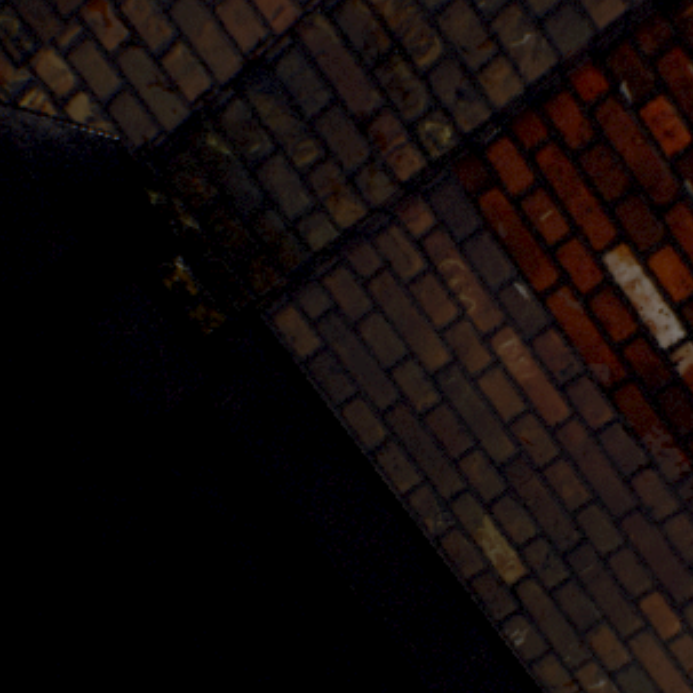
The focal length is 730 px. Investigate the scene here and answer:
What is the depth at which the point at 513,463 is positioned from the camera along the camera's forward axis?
198 cm

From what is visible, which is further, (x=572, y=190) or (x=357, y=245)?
(x=357, y=245)

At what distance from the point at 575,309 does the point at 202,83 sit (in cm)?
110

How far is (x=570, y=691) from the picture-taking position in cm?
199

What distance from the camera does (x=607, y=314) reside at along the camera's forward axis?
1.86 metres

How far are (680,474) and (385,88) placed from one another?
124 centimetres

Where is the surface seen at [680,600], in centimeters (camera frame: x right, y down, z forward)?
(94, 72, 187)

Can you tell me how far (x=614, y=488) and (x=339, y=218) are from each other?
3.34ft

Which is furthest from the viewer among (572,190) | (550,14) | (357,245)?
(357,245)

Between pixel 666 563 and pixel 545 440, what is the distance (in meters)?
0.49

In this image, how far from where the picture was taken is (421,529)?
6.81 ft

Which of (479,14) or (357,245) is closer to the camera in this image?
(479,14)

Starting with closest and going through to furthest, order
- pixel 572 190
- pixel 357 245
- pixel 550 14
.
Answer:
pixel 550 14 → pixel 572 190 → pixel 357 245

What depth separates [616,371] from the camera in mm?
1868

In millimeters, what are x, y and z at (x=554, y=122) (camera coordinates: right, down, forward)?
(540, -566, 1860)

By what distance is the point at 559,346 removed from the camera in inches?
75.1

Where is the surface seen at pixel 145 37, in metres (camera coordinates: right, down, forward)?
(-0.47, -0.76, 2.05)

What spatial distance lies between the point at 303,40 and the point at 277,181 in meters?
0.33

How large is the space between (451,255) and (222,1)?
2.69 ft

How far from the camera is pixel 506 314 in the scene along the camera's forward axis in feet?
6.37

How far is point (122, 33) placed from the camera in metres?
2.07

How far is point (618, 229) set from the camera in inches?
72.2
